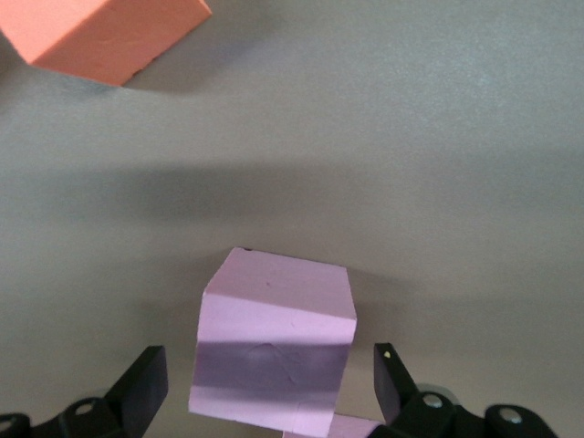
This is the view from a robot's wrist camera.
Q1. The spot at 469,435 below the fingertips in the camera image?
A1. Yes.

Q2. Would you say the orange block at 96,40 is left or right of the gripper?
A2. Left, judging by the image.

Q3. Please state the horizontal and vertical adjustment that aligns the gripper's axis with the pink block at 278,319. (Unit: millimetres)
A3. Shift it 4 millimetres to the right and 23 millimetres up.

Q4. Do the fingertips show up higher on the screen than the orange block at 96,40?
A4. No.

